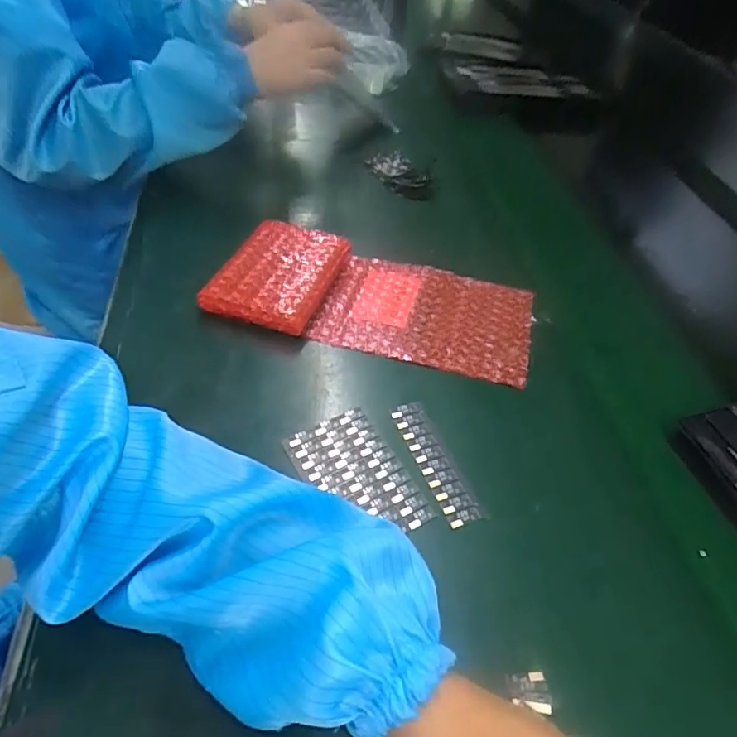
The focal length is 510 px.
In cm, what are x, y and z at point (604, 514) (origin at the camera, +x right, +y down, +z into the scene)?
(15.4, 9.6, 33.6)

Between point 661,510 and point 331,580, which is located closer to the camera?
point 331,580

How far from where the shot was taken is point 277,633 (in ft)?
0.700

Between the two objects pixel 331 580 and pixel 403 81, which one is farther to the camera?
pixel 403 81

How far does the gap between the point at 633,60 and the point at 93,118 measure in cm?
108.1

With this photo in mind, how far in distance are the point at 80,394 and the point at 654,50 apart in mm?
1285

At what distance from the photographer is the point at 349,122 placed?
836 mm

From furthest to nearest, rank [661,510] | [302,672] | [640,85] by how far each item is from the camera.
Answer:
1. [640,85]
2. [661,510]
3. [302,672]

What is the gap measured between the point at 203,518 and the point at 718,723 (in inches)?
11.32

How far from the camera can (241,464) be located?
0.270 meters

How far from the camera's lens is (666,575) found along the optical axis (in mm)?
317

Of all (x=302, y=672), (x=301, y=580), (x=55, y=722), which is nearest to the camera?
(x=302, y=672)

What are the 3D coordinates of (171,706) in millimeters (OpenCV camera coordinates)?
(-98, 169, 256)

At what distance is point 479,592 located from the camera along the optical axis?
0.297 m

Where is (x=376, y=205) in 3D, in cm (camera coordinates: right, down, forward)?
(1.0, -20.1, 63.3)

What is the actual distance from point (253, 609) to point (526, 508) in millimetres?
195

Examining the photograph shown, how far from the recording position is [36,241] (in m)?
0.645

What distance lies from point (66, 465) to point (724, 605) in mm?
376

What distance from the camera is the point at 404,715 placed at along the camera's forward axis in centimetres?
18.8

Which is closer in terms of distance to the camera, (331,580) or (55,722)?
(331,580)

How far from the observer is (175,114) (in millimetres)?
500

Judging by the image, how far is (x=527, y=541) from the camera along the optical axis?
321 millimetres

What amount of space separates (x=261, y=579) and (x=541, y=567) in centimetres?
18.2
